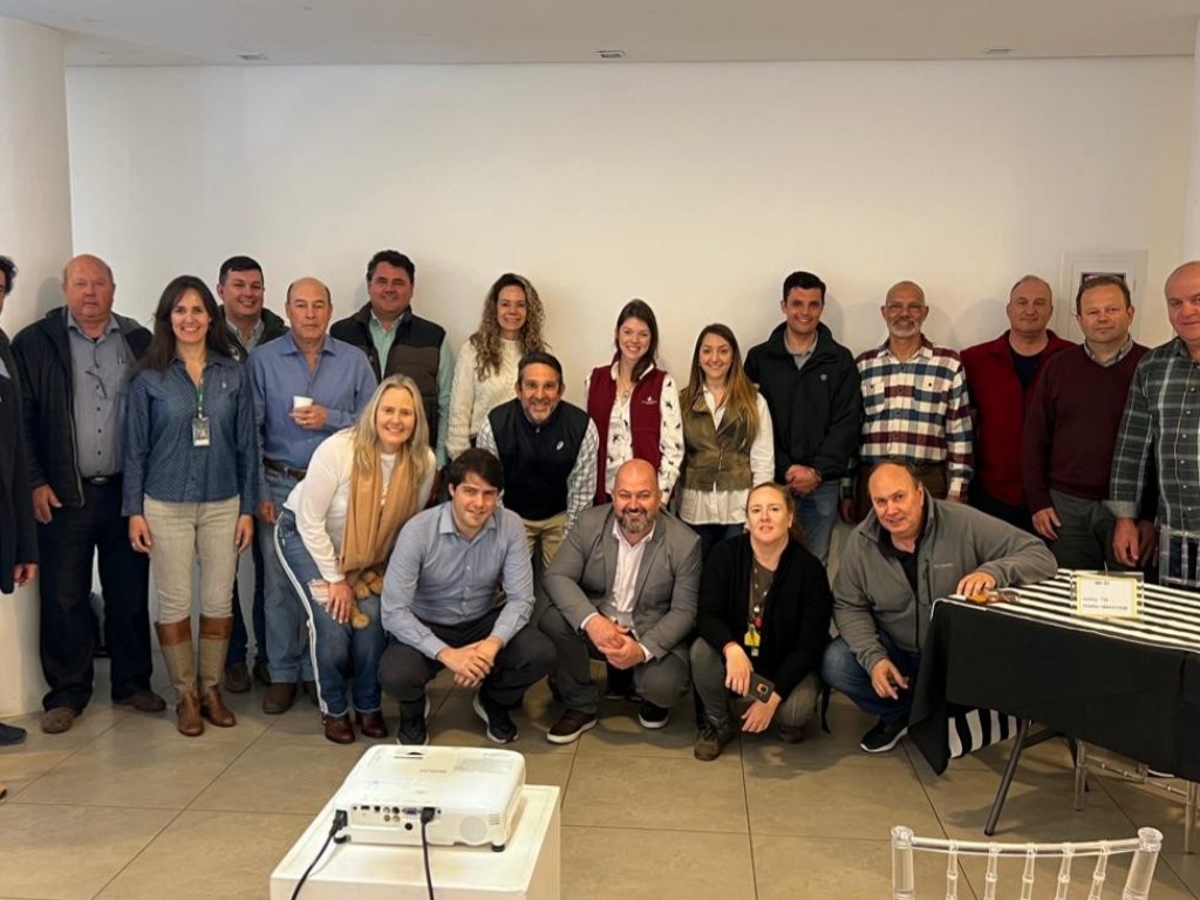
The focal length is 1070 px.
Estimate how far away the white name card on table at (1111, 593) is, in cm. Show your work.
Edges: (1073, 594), (1142, 597)
Physical span ≈ 18.5 cm
Apparent span = √((1142 - 1073)² + (597 - 594)²) = 69 px
Depth = focal length × physical span / apparent span = 1070 × 18.5 / 69 = 286.9 cm
